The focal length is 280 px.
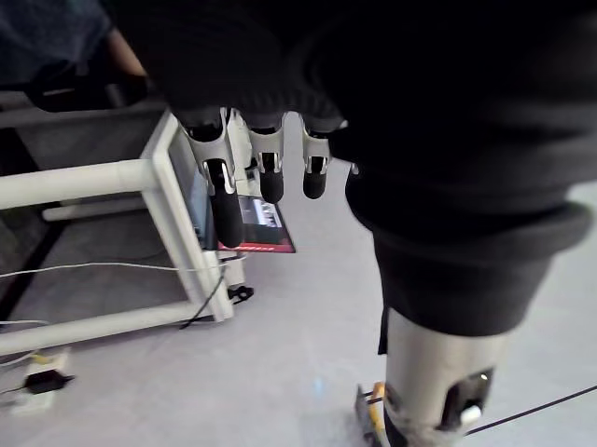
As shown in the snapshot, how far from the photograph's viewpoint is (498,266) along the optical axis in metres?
0.076

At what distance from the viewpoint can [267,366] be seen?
27.50 inches

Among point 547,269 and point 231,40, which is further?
point 547,269

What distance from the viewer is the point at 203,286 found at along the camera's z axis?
0.712 metres

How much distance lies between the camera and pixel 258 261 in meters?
0.989

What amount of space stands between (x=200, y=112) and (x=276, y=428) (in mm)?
683

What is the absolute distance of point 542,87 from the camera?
0.050m

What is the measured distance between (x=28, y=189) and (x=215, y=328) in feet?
1.690

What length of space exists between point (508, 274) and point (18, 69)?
73.0cm

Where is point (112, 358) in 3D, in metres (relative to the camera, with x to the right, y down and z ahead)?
(-0.506, 0.324, 0.728)

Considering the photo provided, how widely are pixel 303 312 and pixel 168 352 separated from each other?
0.373 m

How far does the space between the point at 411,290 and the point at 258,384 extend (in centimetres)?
68.5

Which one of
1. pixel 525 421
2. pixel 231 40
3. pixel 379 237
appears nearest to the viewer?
pixel 231 40

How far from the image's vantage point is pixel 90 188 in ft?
1.718

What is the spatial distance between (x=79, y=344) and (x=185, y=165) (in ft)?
1.952

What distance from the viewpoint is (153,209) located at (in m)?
0.588

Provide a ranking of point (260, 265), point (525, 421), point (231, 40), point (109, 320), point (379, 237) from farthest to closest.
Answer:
point (260, 265) > point (109, 320) > point (525, 421) > point (379, 237) > point (231, 40)

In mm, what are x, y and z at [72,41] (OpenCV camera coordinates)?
(-390, -323, 456)

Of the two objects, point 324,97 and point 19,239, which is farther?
point 19,239

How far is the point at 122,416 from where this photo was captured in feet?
2.035

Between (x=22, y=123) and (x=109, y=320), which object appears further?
(x=22, y=123)

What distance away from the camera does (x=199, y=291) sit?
721mm

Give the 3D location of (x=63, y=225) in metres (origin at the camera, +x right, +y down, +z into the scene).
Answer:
(-1.035, -0.039, 1.189)
